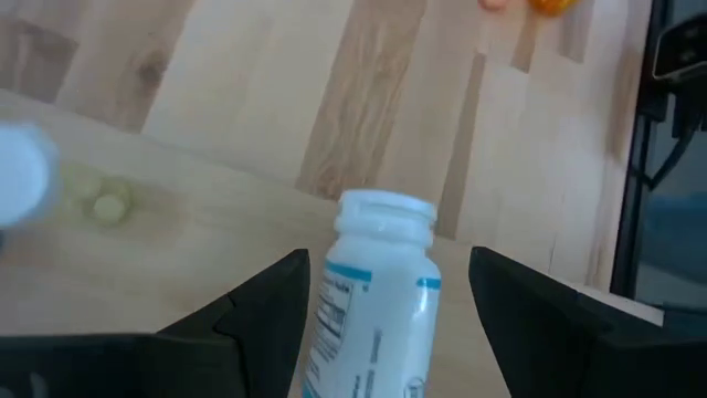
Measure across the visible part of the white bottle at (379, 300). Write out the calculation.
True size ≈ 4.1 cm
Endpoints: (320, 290), (436, 310)
Size in the image = √((436 - 320)² + (310 - 290)²) = 118 px
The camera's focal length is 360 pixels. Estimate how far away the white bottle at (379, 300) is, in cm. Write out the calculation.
Depth = focal length · true size / size in the image = 360 · 4.1 / 118 = 12.5 cm
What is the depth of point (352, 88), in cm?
22.6
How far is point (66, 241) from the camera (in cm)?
14.3
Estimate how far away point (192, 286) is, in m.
0.152
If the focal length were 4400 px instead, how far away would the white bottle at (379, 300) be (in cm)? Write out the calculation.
Depth = focal length · true size / size in the image = 4400 · 4.1 / 118 = 152.9 cm
